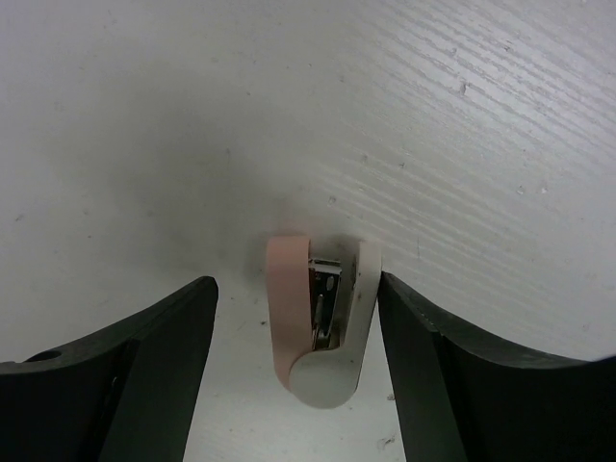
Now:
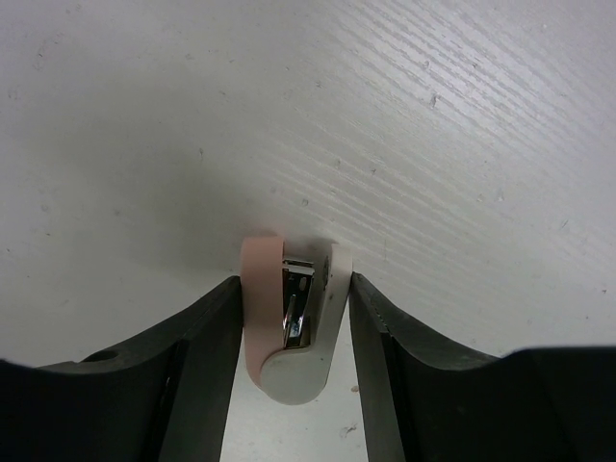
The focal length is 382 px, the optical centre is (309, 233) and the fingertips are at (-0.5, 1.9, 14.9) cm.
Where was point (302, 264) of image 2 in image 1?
[330, 264]
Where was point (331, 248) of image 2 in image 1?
[358, 246]
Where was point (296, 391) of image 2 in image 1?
[326, 394]
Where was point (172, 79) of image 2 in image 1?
[198, 82]
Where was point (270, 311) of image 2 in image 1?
[297, 312]
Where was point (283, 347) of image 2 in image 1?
[312, 349]
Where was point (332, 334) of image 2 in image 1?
[362, 335]
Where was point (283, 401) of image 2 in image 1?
[313, 405]
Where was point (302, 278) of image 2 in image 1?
[329, 278]
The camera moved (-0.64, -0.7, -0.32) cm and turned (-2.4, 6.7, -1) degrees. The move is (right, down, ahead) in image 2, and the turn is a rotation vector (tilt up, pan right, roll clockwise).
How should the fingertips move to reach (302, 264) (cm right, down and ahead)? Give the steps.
Match in image 1: (330, 264)
Lens distortion: small
With the camera's turn undone = (330, 264) rotated by (2.4, -6.7, 1) degrees = (285, 248)
Shift in x = 285 − 302 = -17 px
Pixels from centre = 285 − 309 = -24 px
Depth = (focal length × move right − pixels from centre × move ahead) / shift = (382 × (-0.64) − (-24) × (-0.32)) / (-17) = (-244.48 − 7.68) / (-17) = -252.16 / (-17) = 14.8 cm
Right of the camera = (x − centre x) × depth / focal length = (302 − 309) × 14.8 / 382 = -0.3 cm
Down from the camera = (y − centre y) × depth / focal length = (264 − 233) × 14.8 / 382 = 1.2 cm
From the fingertips = (right, down, depth) − fingertips = (-0.3, 1.2, 14.8) − (-0.5, 1.9, 14.9) = (0.2, -0.7, -0.1) cm
If I closed now, would that point be between the fingertips? yes
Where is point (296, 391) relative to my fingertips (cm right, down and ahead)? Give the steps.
Match in image 1: (326, 394)
Lens distortion: small
With the camera's turn undone = (326, 394) rotated by (2.4, -6.7, 1) degrees = (279, 376)
Shift in x = 279 − 296 = -17 px
Pixels from centre = 279 − 309 = -30 px
Depth = (focal length × move right − pixels from centre × move ahead) / shift = (382 × (-0.64) − (-30) × (-0.32)) / (-17) = (-244.48 − 9.6) / (-17) = -254.08 / (-17) = 14.9 cm
Right of the camera = (x − centre x) × depth / focal length = (296 − 309) × 14.9 / 382 = -0.5 cm
Down from the camera = (y − centre y) × depth / focal length = (391 − 233) × 14.9 / 382 = 6.2 cm
From the fingertips = (right, down, depth) − fingertips = (-0.5, 6.2, 14.9) − (-0.5, 1.9, 14.9) = (0.0, 4.3, 0.0) cm
If I closed now, would that point be between the fingertips? no
